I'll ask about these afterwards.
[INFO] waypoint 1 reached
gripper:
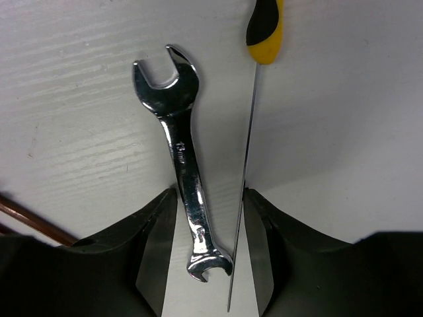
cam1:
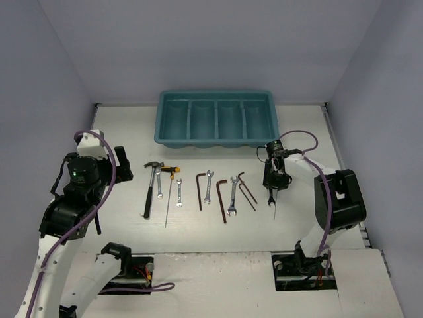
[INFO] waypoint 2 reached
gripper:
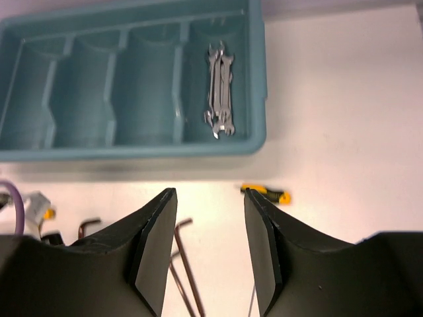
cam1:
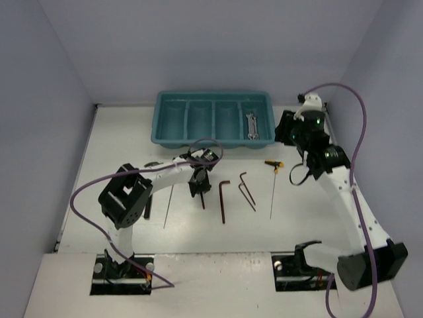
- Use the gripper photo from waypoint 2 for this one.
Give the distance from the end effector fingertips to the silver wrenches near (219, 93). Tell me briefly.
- About 34.5cm straight-line.
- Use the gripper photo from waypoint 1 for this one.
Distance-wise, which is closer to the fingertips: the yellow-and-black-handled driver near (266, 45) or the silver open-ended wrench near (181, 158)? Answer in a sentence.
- The silver open-ended wrench is the nearer one.
